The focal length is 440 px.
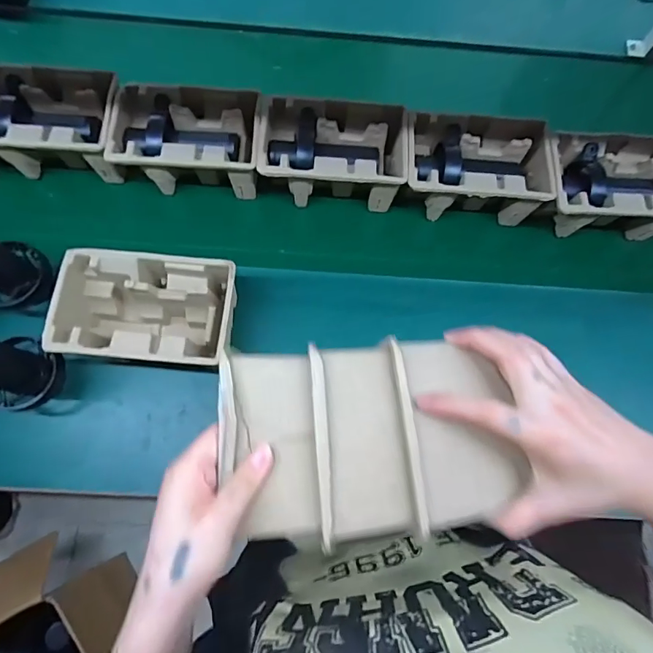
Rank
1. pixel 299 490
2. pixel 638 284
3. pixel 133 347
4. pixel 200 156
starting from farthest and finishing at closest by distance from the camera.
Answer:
pixel 638 284, pixel 200 156, pixel 133 347, pixel 299 490

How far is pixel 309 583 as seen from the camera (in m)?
0.338

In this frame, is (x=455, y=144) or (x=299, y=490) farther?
(x=455, y=144)

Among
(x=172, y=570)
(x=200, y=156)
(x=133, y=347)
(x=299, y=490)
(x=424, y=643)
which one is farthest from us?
(x=200, y=156)

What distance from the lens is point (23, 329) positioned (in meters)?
0.676

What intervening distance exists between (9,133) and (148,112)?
0.643 feet

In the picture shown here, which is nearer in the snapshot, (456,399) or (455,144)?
(456,399)

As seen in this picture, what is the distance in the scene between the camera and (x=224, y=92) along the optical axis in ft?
2.237

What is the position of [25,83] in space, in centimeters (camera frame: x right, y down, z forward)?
(-45.7, -36.9, 65.9)

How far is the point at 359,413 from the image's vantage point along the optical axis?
31.8 centimetres

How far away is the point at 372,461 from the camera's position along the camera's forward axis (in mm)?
316

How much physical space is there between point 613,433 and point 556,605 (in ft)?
0.401

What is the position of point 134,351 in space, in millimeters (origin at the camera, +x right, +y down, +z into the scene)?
(-239, 31, 547)

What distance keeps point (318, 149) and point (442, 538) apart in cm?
60.4

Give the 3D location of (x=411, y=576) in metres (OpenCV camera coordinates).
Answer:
(0.060, 0.177, 0.312)

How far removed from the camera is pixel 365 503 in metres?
0.311

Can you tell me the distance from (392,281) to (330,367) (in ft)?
1.523

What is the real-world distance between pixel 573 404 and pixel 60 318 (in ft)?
1.884

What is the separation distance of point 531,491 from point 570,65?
1167mm

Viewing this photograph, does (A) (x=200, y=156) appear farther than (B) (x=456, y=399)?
Yes

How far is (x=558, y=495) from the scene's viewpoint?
294 mm

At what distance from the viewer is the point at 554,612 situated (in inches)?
9.03

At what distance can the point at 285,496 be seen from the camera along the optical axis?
318mm
